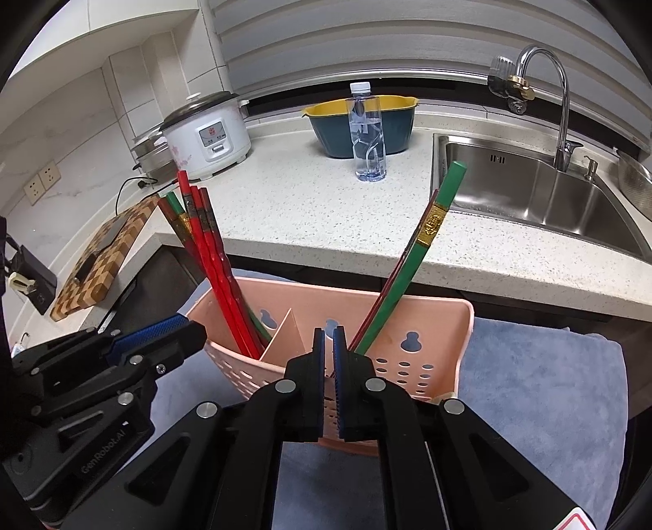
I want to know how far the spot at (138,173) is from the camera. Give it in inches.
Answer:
around 32.5 in
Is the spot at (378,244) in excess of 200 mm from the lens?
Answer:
yes
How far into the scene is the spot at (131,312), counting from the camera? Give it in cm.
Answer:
around 44.9 cm
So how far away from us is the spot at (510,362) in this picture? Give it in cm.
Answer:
around 21.2 cm
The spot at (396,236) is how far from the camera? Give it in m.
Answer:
around 0.312 m
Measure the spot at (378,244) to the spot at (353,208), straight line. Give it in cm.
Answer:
around 9.4 cm
